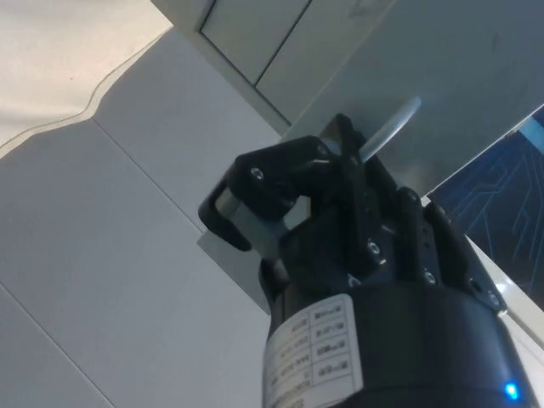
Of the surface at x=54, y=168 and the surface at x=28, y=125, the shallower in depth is the surface at x=28, y=125.
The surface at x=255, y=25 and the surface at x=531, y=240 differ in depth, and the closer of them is the surface at x=255, y=25.
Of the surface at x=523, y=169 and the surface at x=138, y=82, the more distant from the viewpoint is the surface at x=523, y=169.
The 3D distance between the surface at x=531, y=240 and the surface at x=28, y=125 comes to 2.5 meters.
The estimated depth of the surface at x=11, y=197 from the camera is 1.2 meters.
